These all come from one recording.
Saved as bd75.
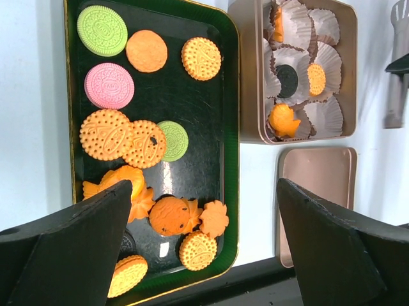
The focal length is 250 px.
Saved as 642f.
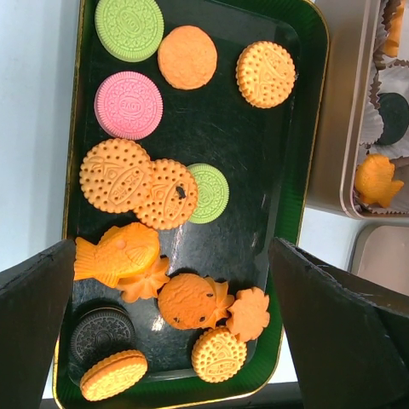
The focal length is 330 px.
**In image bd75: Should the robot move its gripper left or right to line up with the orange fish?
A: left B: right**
B

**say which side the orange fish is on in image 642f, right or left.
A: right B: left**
B

